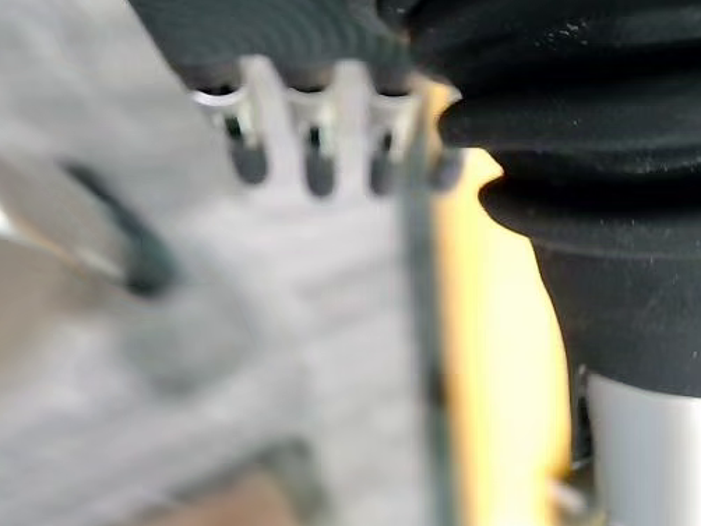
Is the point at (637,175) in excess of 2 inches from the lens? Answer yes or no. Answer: yes
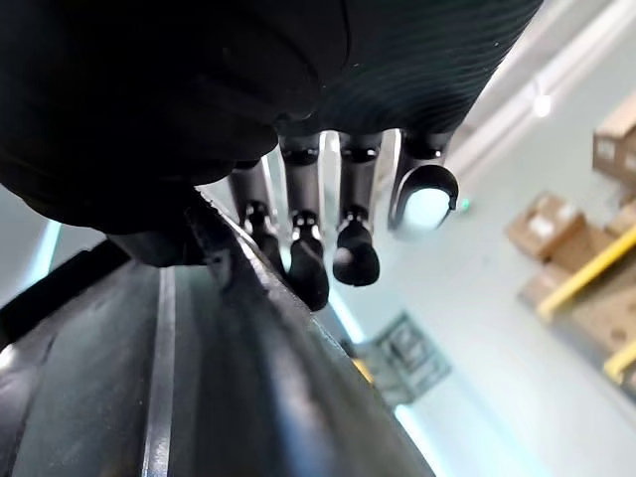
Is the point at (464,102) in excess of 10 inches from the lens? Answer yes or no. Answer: no
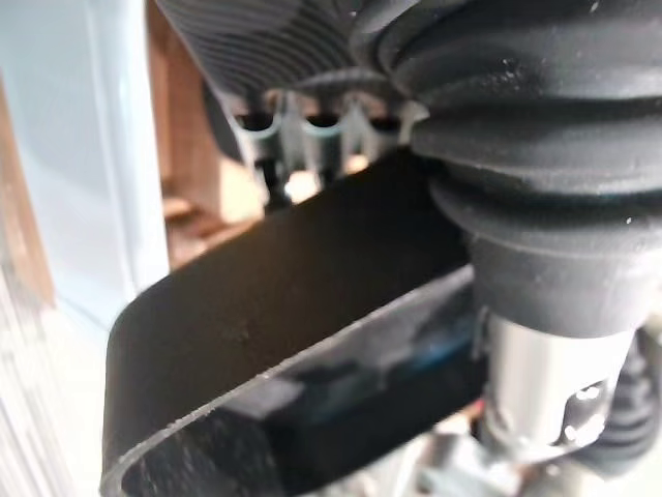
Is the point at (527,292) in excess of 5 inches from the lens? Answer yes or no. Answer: no
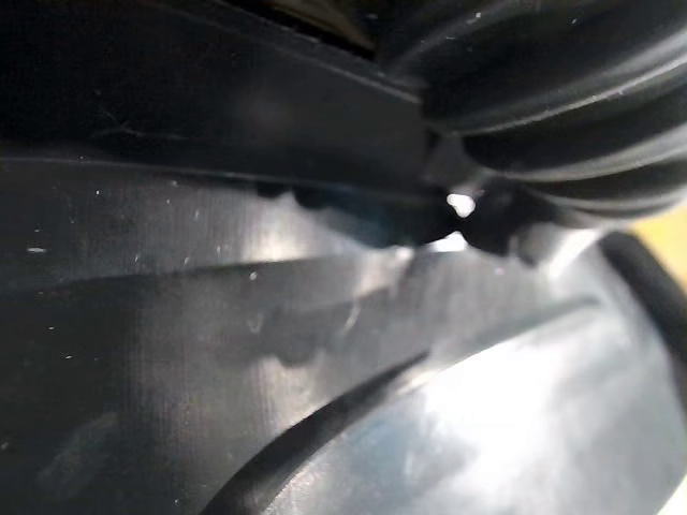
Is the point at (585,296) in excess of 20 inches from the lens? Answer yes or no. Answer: no
